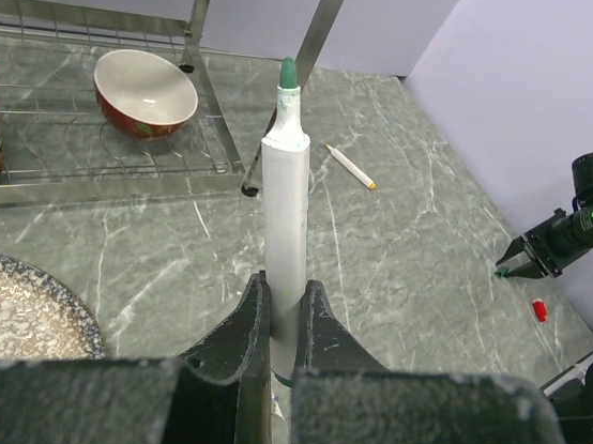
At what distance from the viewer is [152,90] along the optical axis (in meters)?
0.546

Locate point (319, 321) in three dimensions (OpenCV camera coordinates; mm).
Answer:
(6, 24, 99)

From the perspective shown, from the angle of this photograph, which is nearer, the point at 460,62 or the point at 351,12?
the point at 351,12

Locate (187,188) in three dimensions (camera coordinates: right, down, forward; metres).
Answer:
(-0.139, -0.042, 0.544)

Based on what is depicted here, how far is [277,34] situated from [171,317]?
59.0 cm

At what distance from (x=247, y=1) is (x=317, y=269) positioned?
0.485 metres

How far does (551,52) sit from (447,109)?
235 mm

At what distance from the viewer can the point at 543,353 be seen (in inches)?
24.45

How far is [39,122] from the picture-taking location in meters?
0.522

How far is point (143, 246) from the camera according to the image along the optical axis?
0.475m

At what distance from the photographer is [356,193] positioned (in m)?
0.678

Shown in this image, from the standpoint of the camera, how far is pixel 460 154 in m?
0.934

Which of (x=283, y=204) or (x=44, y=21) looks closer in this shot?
(x=283, y=204)

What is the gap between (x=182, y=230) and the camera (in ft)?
1.667

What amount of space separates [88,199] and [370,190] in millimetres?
418

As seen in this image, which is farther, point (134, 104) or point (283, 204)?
point (134, 104)

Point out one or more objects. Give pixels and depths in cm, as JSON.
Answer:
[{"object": "green-tipped pen", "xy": [287, 193], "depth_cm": 11.0}]

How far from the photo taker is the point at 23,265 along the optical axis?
0.392 metres
